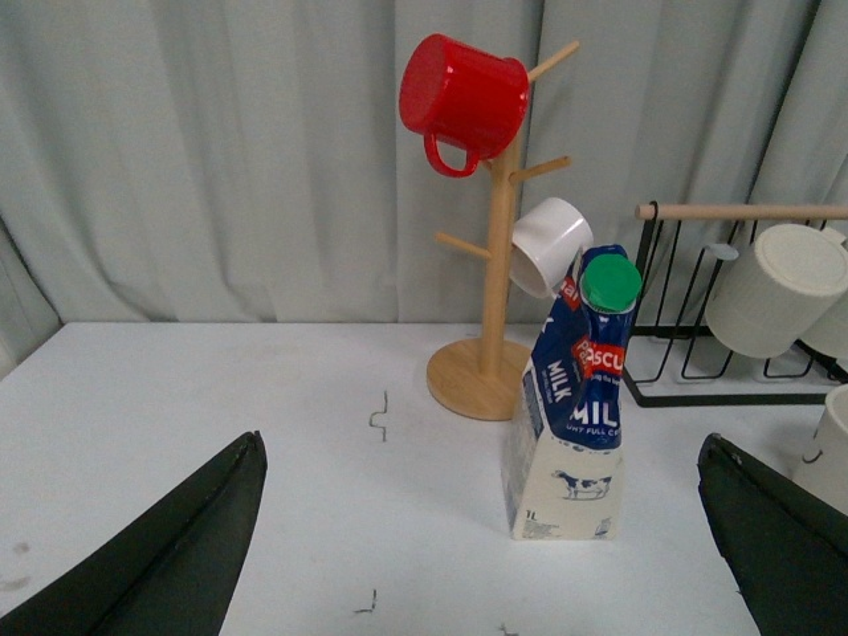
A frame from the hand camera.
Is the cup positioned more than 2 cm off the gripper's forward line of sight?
Yes.
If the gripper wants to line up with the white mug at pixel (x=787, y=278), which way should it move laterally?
Right.
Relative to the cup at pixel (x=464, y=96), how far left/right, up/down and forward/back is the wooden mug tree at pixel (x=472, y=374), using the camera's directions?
2.1 cm to the right, 19.9 cm down and 17.9 cm forward.
